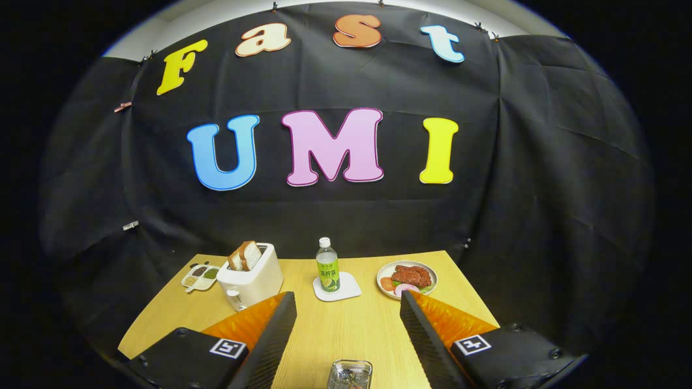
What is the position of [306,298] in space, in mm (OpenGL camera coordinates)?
(-125, -362, -577)

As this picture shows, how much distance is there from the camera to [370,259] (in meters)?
0.783

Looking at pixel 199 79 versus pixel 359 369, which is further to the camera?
pixel 199 79

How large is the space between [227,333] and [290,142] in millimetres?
773

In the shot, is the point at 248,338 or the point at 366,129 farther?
the point at 366,129

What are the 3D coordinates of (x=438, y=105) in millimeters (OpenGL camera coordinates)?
(372, 428, -748)

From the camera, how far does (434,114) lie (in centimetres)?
75.7

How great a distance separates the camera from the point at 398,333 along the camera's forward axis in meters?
0.396

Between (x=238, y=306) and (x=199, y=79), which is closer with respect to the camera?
(x=238, y=306)

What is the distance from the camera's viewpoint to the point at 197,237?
2.797 ft

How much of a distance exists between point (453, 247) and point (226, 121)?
1205 mm

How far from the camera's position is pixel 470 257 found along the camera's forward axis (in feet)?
3.052

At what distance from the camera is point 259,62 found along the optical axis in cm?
66.9

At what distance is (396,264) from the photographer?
2.242ft

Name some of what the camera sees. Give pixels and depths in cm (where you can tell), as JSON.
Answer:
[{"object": "wooden table", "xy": [325, 334], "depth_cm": 41.9}, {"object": "green-labelled bottle", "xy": [327, 267], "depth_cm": 55.6}, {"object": "wire cutlery holder", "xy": [349, 377]}, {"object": "white toaster", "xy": [251, 277], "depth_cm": 46.4}, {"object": "small condiment tray", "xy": [201, 277], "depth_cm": 65.0}]

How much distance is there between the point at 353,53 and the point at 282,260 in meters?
1.027

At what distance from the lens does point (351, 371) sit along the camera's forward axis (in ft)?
0.900

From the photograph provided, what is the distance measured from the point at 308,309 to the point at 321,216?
425mm
